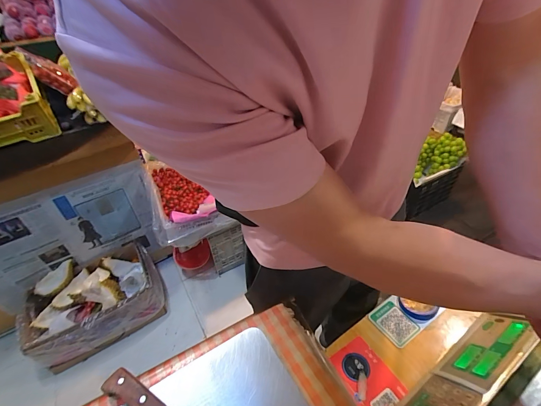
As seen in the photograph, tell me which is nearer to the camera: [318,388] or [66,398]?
[318,388]

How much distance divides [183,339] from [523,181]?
1.357 meters

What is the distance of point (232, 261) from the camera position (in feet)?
4.940

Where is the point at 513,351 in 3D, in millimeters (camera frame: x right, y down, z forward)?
(401, 245, 478)

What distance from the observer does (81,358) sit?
4.256 feet

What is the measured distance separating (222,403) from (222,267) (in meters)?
1.123

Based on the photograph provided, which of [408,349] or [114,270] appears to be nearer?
[408,349]

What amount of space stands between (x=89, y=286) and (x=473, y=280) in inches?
58.79

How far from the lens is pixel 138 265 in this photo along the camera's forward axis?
1.458m

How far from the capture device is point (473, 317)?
611 millimetres

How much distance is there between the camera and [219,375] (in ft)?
1.331

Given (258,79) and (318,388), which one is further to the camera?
(318,388)

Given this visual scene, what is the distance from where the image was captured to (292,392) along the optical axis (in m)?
0.386

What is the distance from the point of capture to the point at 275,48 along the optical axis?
18.6 centimetres

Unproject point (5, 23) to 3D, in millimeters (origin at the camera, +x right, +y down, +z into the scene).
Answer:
(-1755, -1192, 1921)

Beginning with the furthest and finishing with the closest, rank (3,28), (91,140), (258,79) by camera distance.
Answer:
(3,28) → (91,140) → (258,79)

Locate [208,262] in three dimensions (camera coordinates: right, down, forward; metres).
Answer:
(-0.335, 0.320, 1.555)

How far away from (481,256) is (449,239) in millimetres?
31

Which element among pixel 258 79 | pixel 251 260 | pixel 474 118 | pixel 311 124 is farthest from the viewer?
pixel 251 260

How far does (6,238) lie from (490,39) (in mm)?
1633

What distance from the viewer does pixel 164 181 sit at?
54.44 inches

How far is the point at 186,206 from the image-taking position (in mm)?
1200

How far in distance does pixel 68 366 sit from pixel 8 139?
1004mm
